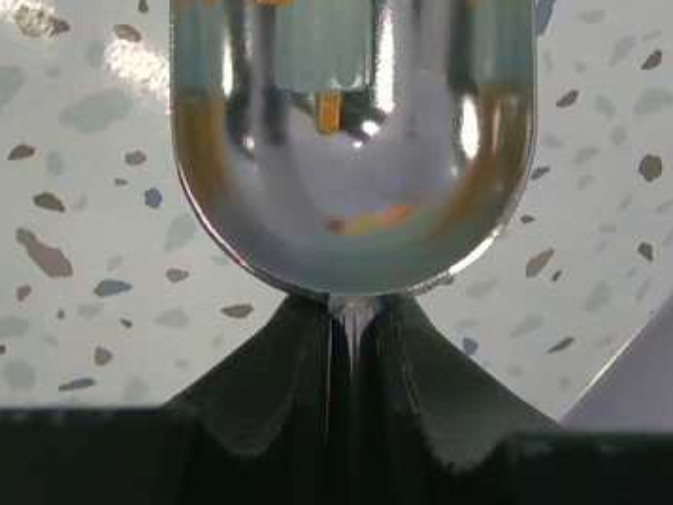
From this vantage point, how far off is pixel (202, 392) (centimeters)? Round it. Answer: 9
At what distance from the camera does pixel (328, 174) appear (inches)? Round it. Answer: 4
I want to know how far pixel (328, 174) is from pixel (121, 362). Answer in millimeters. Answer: 283
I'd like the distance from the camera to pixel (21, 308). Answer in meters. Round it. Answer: 0.33
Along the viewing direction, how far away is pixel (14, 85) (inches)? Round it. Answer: 11
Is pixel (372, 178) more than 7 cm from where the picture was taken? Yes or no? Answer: yes
